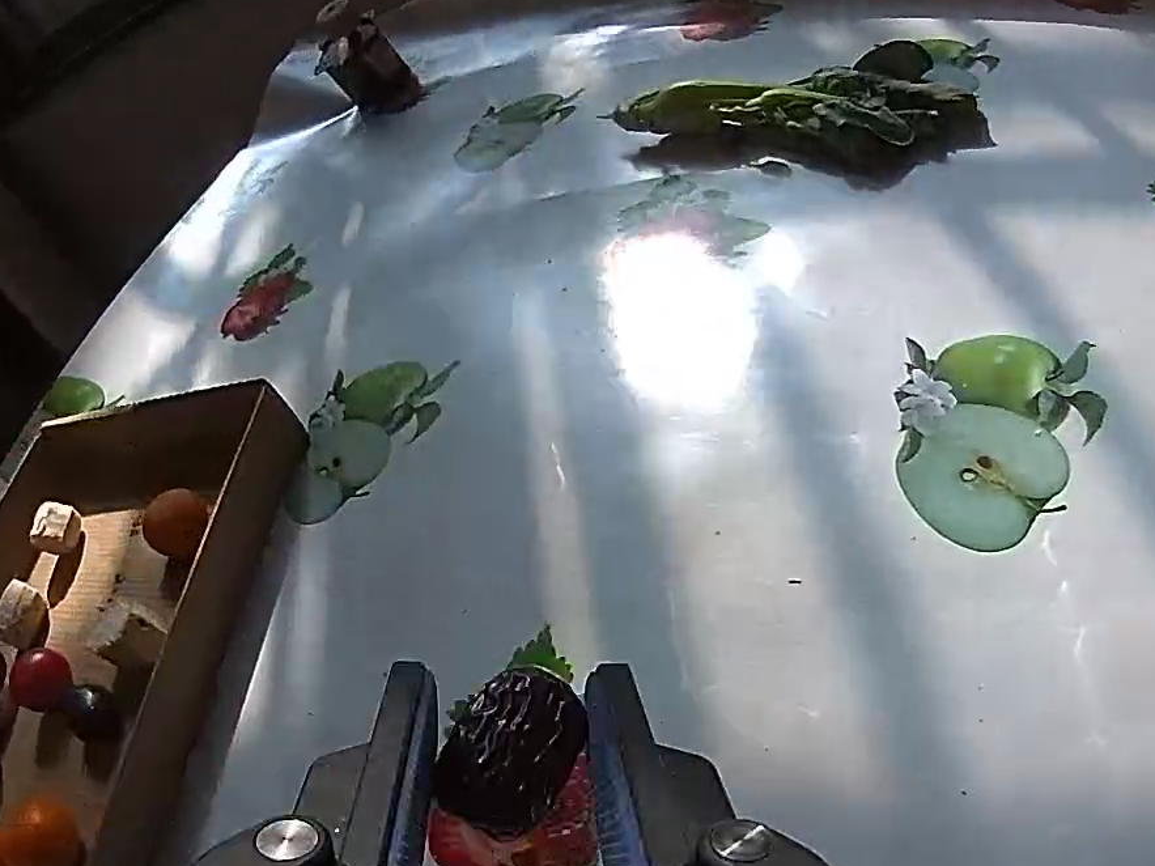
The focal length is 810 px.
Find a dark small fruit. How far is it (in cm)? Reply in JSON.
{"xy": [516, 746], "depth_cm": 11.2}
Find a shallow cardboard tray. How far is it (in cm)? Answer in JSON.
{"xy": [94, 462], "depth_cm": 43.5}
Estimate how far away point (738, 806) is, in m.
0.20
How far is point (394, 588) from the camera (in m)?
0.30
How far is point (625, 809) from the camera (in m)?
0.08
